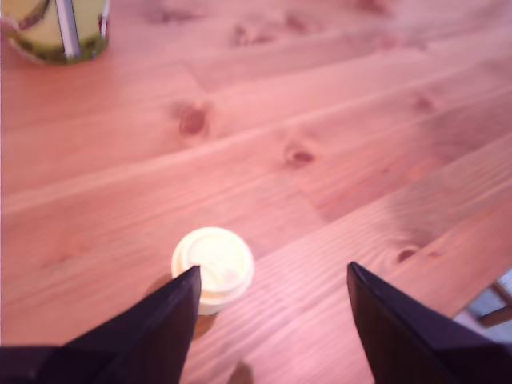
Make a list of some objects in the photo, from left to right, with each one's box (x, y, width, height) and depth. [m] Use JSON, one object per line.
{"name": "yellow cup", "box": [2, 0, 108, 64], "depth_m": 0.242}
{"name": "white round bottle cap", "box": [171, 227, 83, 88], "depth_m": 0.166}

